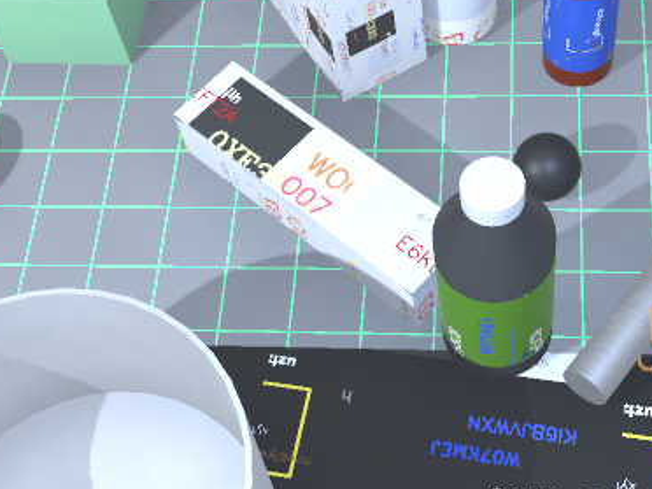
Pixel (626, 113) appears at a camera distance of 31.4 inches.
Measured point to point, pixel (353, 41) and pixel (626, 113) are 6.7 inches apart.
The camera is separated from pixel (207, 13) by 34.6 inches.
The camera sees pixel (255, 479) at a depth of 23.6 inches.
Looking through the camera, pixel (593, 335) is about 27.8 inches away.
Measured from the camera, pixel (507, 21) is 33.2 inches away.
